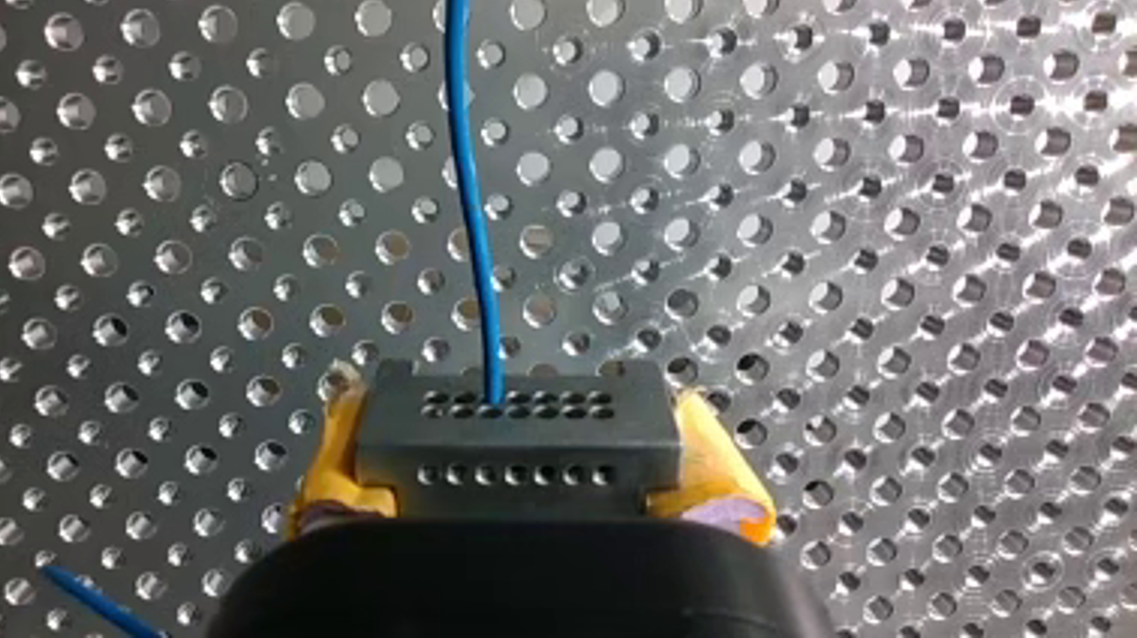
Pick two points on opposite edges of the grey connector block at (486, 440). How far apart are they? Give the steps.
Physical size ~ 4.0 cm
Edges: (359, 440), (678, 440)
Size in pixels = 678 - 359 = 319 px
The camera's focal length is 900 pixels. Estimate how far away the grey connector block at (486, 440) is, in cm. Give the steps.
Depth = focal length * physical size / size in pixels = 900 * 4.0 / 319 = 11.3 cm
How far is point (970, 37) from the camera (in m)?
0.239
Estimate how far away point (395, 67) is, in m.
0.238
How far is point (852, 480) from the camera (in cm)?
27.0
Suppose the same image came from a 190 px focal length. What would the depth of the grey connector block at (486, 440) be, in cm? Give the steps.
Depth = focal length * physical size / size in pixels = 190 * 4.0 / 319 = 2.4 cm
